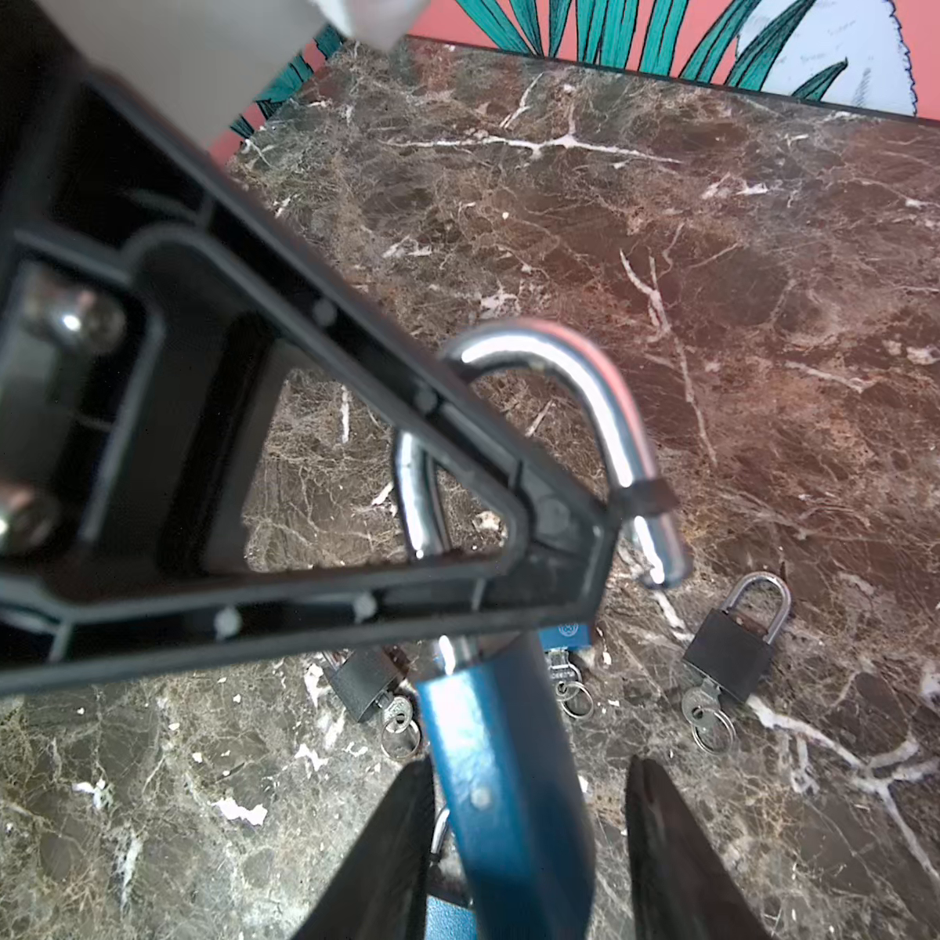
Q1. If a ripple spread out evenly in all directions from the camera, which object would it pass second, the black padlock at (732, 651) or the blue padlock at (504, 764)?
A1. the black padlock

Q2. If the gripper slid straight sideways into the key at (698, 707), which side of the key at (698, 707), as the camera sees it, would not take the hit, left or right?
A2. right

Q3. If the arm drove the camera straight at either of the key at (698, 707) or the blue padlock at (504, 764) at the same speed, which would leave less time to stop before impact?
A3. the blue padlock

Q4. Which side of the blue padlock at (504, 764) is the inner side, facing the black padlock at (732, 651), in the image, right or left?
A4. right

